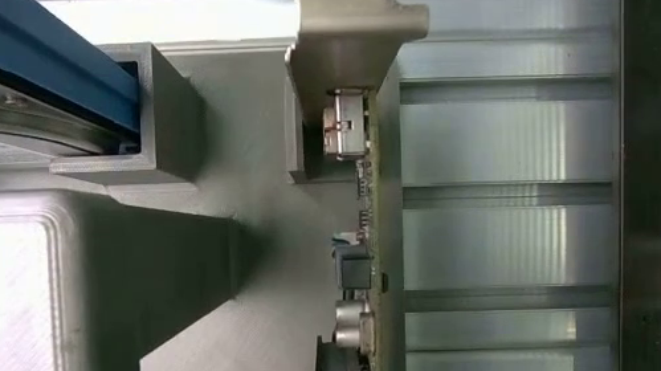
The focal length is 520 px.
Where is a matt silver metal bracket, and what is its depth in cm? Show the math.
Pixel: (354, 27)
Endpoints: (298, 33), (427, 33)
Span in the image = 427 - 298 = 129 px
Actual span ~ 1.9 cm
Depth = focal length * actual span / span in the image = 520 * 1.9 / 129 = 7.7 cm
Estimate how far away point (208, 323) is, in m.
0.198
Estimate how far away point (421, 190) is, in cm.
20.0
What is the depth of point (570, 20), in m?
0.194
